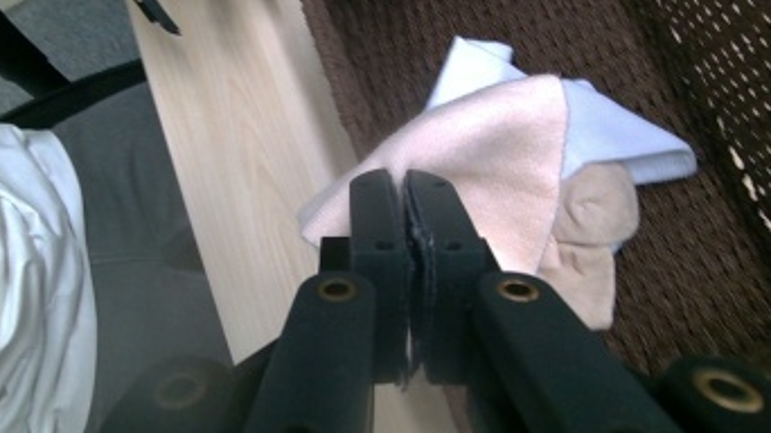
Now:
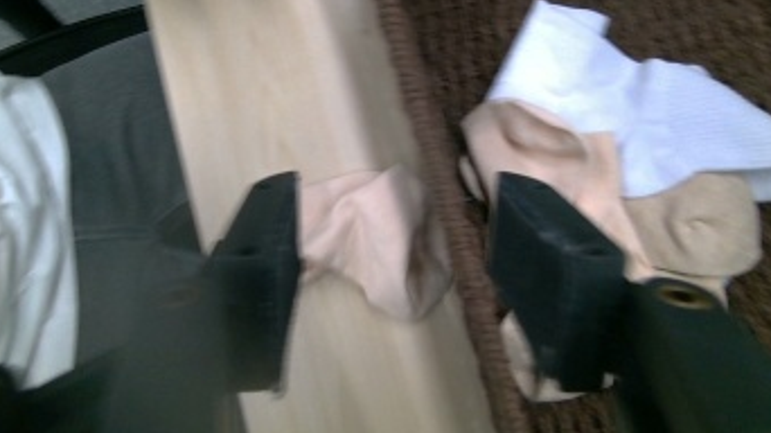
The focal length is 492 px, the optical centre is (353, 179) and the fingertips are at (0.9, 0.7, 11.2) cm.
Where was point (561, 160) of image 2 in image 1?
[477, 161]
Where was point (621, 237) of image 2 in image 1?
[530, 219]
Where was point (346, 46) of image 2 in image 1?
[307, 84]
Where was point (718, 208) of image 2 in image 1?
[602, 190]
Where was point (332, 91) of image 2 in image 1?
[298, 121]
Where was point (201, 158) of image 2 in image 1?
[195, 186]
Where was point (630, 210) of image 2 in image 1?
[535, 196]
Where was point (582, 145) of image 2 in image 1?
[495, 148]
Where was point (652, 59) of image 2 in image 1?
[549, 78]
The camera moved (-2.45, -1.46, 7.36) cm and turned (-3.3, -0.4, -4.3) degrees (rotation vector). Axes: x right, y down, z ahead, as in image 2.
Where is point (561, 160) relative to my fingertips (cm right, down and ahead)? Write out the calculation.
Same point in image 1: (477, 161)
Lens distortion: small
With the camera's turn undone = (477, 161) rotated by (3.3, 0.4, 4.3) degrees = (483, 142)
Parallax in x = 483 − 561 = -78 px
Pixels from centre = 483 − 353 = 130 px
Depth = (focal length × move right − pixels from centre × move ahead) ÷ parallax = (492 × (-2.45) − 130 × 7.36) ÷ (-78) = (-1205.4 − 956.8) ÷ (-78) = -2162.2 ÷ (-78) = 27.7 cm
Right of the camera = (x − centre x) × depth ÷ focal length = (561 − 353) × 27.7 ÷ 492 = 11.7 cm
Down from the camera = (y − centre y) × depth ÷ focal length = (160 − 179) × 27.7 ÷ 492 = -1.1 cm
Offset = (right, down, depth) − fingertips = (11.7, -1.1, 27.7) − (0.9, 0.7, 11.2) = (10.8, -1.8, 16.5) cm
Would closing now pinch that exact spot? no
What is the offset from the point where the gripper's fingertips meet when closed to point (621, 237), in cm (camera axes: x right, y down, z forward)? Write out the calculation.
Same point in image 1: (530, 219)
Lens distortion: small
With the camera's turn undone = (530, 219) rotated by (3.3, 0.4, 4.3) degrees = (531, 204)
Parallax in x = 531 − 621 = -90 px
Pixels from centre = 531 − 353 = 178 px
Depth = (focal length × move right − pixels from centre × move ahead) ÷ parallax = (492 × (-2.45) − 178 × 7.36) ÷ (-90) = (-1205.4 − 1310.08) ÷ (-90) = -2515.48 ÷ (-90) = 27.9 cm
Right of the camera = (x − centre x) × depth ÷ focal length = (621 − 353) × 27.9 ÷ 492 = 15.2 cm
Down from the camera = (y − centre y) × depth ÷ focal length = (237 − 179) × 27.9 ÷ 492 = 3.3 cm
Offset = (right, down, depth) − fingertips = (15.2, 3.3, 27.9) − (0.9, 0.7, 11.2) = (14.3, 2.6, 16.7) cm
Would closing now pinch that exact spot? no
